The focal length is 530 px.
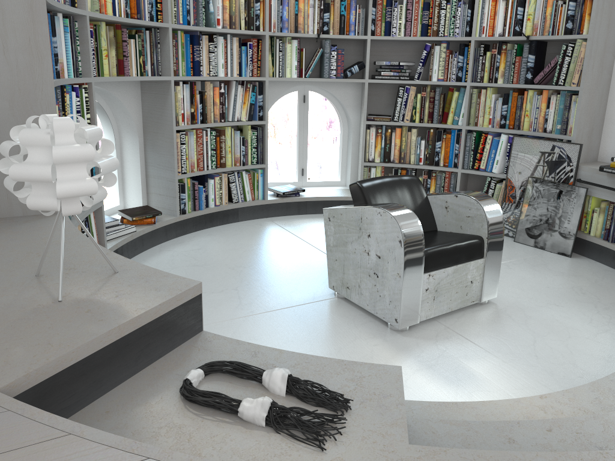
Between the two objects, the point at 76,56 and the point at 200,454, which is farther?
the point at 76,56

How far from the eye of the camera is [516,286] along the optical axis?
11.6 feet

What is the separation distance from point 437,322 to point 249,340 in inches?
41.9

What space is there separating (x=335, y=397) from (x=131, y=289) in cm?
71

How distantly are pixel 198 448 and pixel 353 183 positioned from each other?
226cm

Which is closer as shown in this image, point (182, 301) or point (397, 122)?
point (182, 301)

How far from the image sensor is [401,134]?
528 centimetres

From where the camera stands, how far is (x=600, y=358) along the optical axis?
8.75 ft

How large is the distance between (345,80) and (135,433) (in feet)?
13.4

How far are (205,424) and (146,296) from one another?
0.47 meters

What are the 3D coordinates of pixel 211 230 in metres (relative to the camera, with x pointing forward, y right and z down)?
(4.59, -0.83, 0.14)

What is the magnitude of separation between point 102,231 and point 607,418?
2951 millimetres

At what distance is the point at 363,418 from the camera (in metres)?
1.34

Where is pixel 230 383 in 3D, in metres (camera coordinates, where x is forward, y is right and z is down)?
(1.48, -0.21, 0.47)

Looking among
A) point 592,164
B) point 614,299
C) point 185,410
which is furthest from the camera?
point 592,164

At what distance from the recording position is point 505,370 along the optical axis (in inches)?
100

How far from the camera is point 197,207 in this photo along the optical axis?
452 cm

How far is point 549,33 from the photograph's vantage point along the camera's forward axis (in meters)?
4.20

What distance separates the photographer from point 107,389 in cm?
142

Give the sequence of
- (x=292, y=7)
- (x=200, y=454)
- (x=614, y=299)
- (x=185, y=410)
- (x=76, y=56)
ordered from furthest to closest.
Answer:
(x=292, y=7)
(x=614, y=299)
(x=76, y=56)
(x=185, y=410)
(x=200, y=454)

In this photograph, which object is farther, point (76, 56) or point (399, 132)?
point (399, 132)

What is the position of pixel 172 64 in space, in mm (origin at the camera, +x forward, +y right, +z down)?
(4029, -1021, -1136)

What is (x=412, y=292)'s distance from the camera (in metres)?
2.83
